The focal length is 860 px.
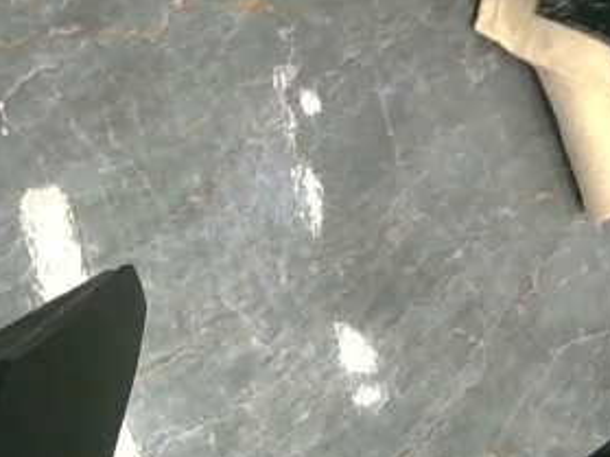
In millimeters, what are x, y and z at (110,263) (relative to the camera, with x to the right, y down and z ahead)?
(-75, 13, 344)

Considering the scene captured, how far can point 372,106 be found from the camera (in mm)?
415

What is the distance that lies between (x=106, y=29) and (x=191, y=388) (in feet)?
0.49

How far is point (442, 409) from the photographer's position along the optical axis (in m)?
0.45

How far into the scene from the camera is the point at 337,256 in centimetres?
40.7

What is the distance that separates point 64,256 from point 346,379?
0.15m

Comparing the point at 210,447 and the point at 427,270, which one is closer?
the point at 210,447

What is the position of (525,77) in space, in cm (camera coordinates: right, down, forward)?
(12.6, -8.6, 47.7)

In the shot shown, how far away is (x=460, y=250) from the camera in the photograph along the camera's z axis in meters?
0.45

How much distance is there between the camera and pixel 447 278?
447 millimetres

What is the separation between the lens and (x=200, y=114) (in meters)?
0.36

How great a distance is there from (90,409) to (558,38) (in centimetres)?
38.0

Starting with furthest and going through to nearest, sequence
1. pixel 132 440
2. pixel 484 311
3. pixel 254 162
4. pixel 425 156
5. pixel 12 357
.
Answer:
pixel 484 311, pixel 425 156, pixel 254 162, pixel 132 440, pixel 12 357

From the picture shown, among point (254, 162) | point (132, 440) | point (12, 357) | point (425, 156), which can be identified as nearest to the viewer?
point (12, 357)

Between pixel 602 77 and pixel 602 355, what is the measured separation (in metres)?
0.18

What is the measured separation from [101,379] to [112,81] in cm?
22.8

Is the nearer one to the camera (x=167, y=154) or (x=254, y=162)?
(x=167, y=154)

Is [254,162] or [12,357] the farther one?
[254,162]

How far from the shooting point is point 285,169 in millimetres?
388

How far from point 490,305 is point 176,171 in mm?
200

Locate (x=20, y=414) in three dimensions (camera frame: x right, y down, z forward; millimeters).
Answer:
(-33, 22, 105)

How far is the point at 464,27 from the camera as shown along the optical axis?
0.45 meters

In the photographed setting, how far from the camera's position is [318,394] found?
0.40 metres
